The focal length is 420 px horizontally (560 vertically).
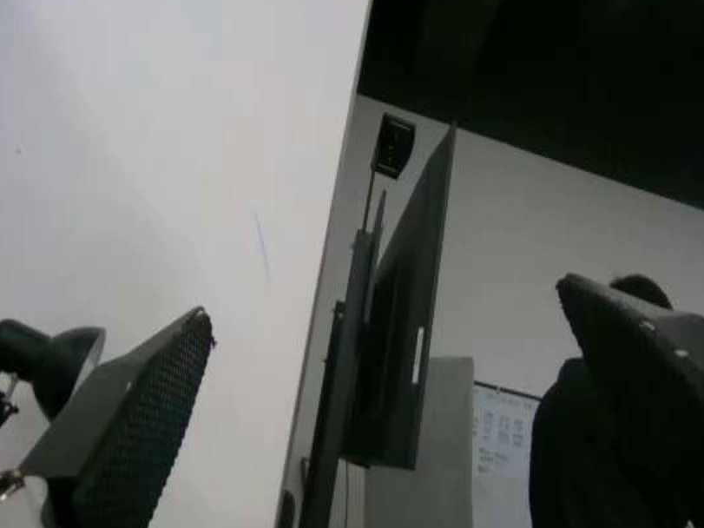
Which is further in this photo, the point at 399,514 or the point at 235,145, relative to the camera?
the point at 399,514

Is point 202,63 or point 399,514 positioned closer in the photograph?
point 202,63

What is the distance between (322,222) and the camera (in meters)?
0.839

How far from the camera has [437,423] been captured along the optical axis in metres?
1.613

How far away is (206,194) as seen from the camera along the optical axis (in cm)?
84.5

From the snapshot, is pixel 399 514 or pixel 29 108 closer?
pixel 29 108

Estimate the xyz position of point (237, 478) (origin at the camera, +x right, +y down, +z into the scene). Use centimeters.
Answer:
(-20.6, 29.3, 76.3)

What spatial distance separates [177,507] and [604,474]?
103.9cm

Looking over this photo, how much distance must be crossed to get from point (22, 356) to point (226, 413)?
323 mm

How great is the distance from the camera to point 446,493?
5.356ft

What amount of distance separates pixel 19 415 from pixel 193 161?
473mm

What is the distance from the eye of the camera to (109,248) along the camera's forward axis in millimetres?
819

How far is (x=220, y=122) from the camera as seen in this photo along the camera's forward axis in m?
0.876

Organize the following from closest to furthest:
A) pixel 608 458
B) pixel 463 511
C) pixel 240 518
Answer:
pixel 240 518 → pixel 608 458 → pixel 463 511

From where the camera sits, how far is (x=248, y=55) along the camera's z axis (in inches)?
35.87

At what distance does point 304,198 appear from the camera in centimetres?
85.0

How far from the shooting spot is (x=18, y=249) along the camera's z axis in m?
0.814

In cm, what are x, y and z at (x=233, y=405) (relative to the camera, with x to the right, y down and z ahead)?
(-21.7, 19.9, 78.2)

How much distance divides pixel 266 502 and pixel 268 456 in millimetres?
60

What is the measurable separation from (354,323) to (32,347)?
1.886 feet

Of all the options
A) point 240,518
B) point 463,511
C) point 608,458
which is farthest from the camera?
point 463,511

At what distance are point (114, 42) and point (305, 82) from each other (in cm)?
42.8

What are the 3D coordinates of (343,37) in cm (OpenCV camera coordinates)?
(-1.5, -37.3, 92.6)
